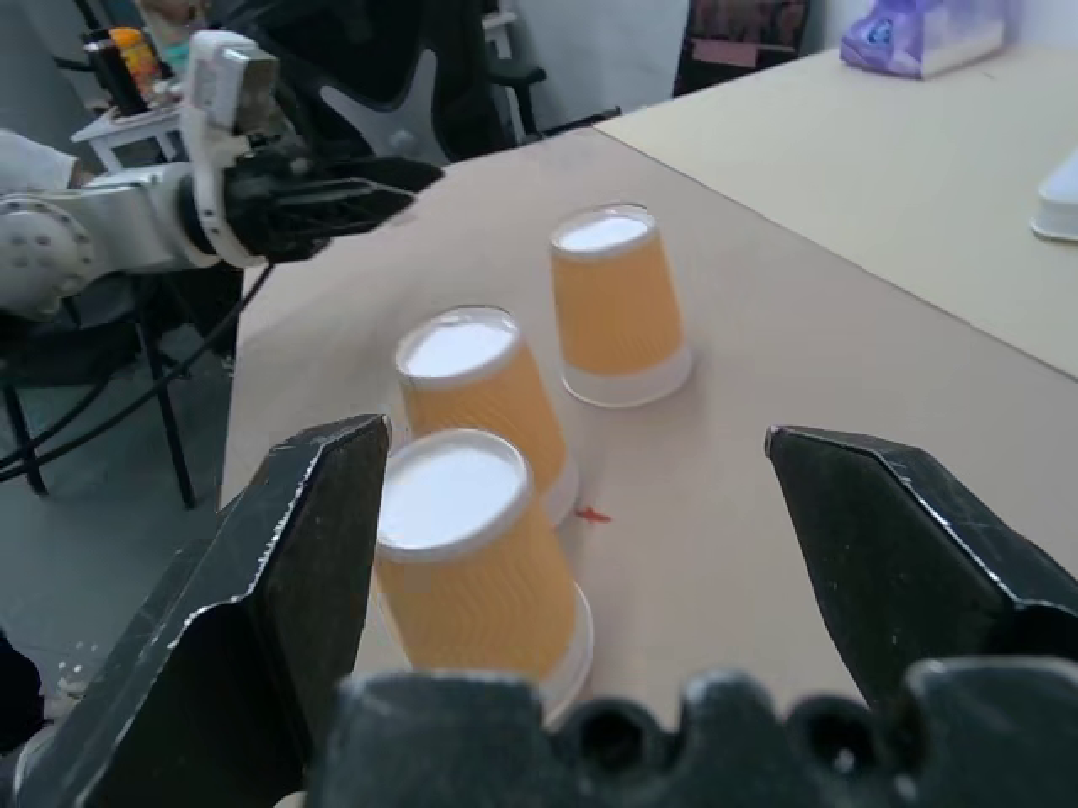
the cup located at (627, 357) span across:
5.8 cm.
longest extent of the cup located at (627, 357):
10.2 cm.
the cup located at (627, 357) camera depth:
32.9 cm.
